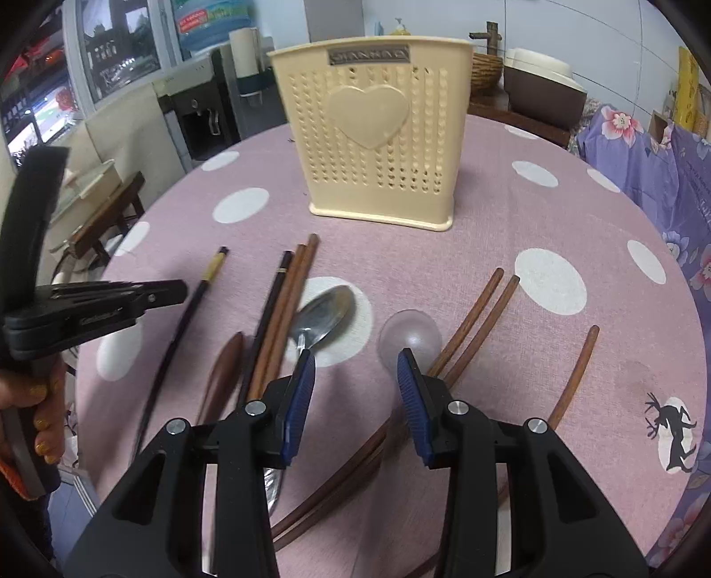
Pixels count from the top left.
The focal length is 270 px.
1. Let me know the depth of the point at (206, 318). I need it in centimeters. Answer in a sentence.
The distance from the camera to the point at (206, 318) is 18.6 centimeters.
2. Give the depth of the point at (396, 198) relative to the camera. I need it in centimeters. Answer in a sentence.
The camera is separated from the point at (396, 198) by 21.3 centimeters.
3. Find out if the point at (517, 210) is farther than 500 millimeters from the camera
no
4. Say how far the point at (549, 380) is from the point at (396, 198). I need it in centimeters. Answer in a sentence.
The point at (549, 380) and the point at (396, 198) sit about 17.7 centimeters from each other.
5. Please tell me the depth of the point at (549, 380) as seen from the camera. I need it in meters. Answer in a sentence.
The depth of the point at (549, 380) is 0.131 meters.
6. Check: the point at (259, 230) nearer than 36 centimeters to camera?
yes
